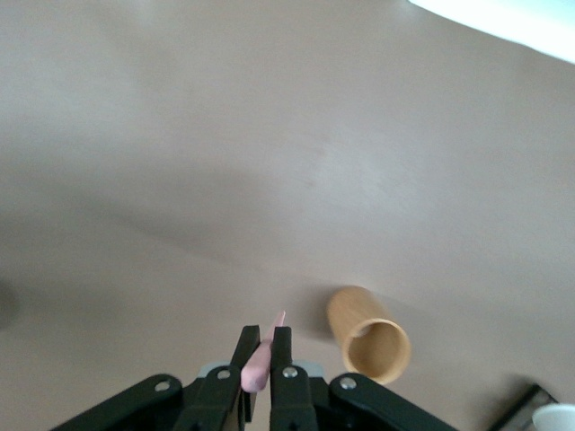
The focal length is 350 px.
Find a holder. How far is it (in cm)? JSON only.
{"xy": [369, 342], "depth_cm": 49.2}
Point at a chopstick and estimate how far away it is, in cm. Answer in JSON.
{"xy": [263, 364], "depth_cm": 12.5}
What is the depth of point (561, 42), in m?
0.477
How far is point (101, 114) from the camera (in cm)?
47.6
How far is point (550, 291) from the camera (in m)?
0.535
